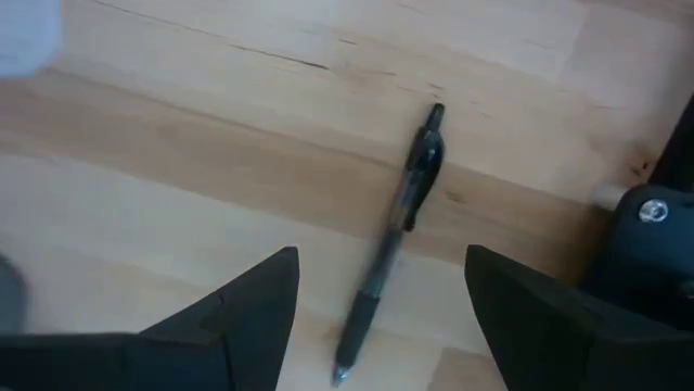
Q: What's the depth of the black pen seen at (393, 242) in this frame? Use a full sentence.
A: The z-distance from the camera to the black pen seen at (393, 242) is 6.1 inches.
Q: teleop check: sideways distance from claw to the black pen seen at (393, 242)? Use a full sentence.
A: The sideways correction needed to align the end effector with the black pen seen at (393, 242) is 0.4 inches right.
